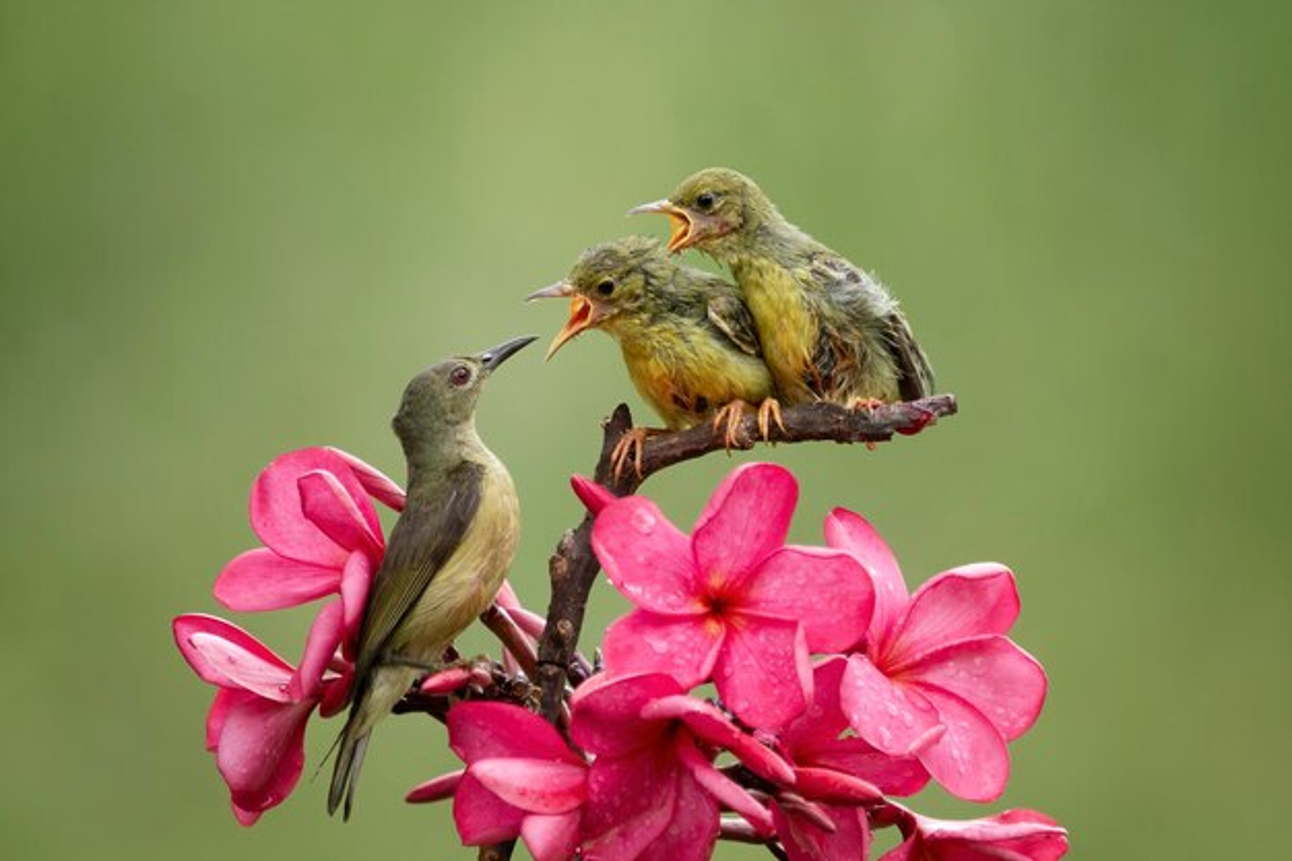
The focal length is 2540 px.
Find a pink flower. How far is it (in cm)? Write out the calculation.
Position in the image: (940, 667)
Edge pixels: (841, 508), (997, 795)
Size in pixels = √((997 - 841)² + (795 - 508)²) = 327 px
True size ≈ 6.3 cm
Distance = focal length · true size / size in pixels = 2540 · 6.3 / 327 = 48.9 cm
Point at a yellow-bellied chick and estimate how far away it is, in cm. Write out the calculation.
Position in the image: (799, 296)
Edge pixels: (684, 182), (913, 399)
Size in pixels = √((913 - 684)² + (399 - 182)²) = 315 px
True size ≈ 8.2 cm
Distance = focal length · true size / size in pixels = 2540 · 8.2 / 315 = 66.1 cm
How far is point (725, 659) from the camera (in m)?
0.467
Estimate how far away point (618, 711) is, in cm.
45.7
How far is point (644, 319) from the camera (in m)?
0.658
